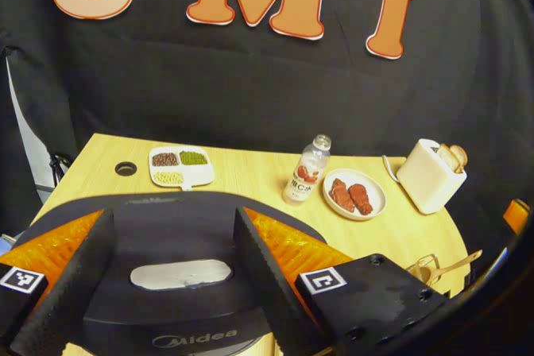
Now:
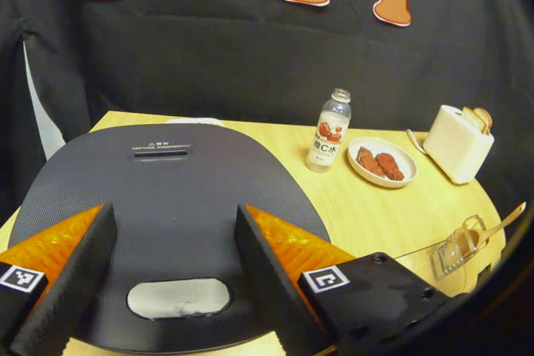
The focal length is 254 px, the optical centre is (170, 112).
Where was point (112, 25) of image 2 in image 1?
[98, 47]
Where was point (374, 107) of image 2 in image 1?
[354, 138]
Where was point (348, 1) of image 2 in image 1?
[342, 34]
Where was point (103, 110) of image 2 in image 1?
[90, 132]
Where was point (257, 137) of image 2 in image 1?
[239, 167]
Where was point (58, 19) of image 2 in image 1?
[41, 33]
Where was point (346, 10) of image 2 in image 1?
[339, 44]
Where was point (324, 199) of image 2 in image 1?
hidden
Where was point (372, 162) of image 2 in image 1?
[344, 195]
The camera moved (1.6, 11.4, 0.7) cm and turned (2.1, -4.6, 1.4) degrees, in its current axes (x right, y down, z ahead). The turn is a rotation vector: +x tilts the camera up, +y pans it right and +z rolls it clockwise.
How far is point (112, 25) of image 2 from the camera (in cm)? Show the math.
In image 1: (98, 47)
Lens distortion: too large to triangulate
Depth ≈ 72.4 cm
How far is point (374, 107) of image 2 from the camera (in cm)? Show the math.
In image 1: (354, 138)
Lens distortion: too large to triangulate
Depth ≈ 62.5 cm
